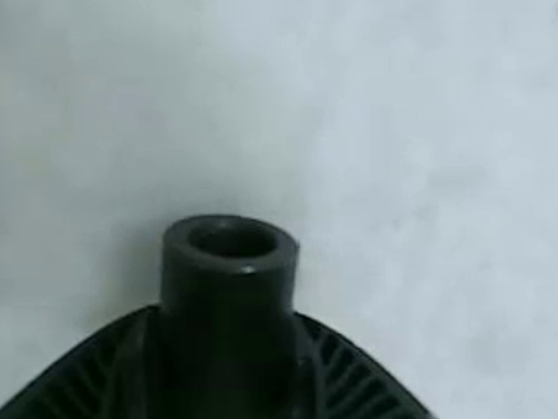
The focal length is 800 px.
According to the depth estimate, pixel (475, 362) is 5.6 inches from the camera.
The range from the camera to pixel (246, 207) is 5.1 inches.
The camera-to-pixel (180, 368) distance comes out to 4.8 inches.
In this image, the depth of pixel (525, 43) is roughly 4.8 inches.
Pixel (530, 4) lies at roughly 4.7 inches from the camera.
